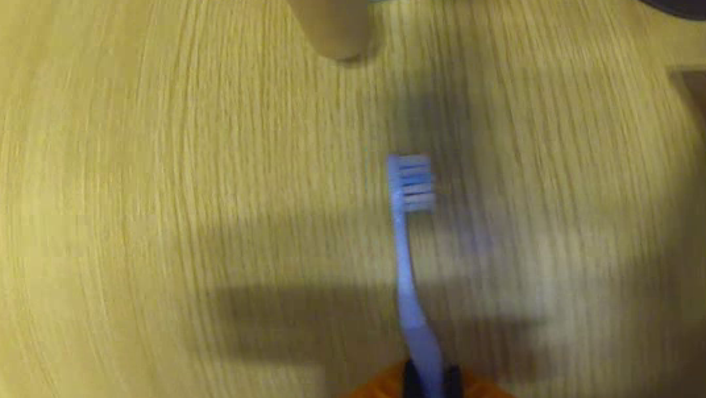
Tell me how far into the scene the counter seen at (x=116, y=237) sits, measured from the camera. Measure in cm. Just the number.
18.4
distance camera the toothbrush seen at (x=419, y=331)
Measure in cm. Just the number.
14.8
closest to cam between the spot at (x=628, y=323) and the spot at (x=476, y=29)?
spot at (x=628, y=323)
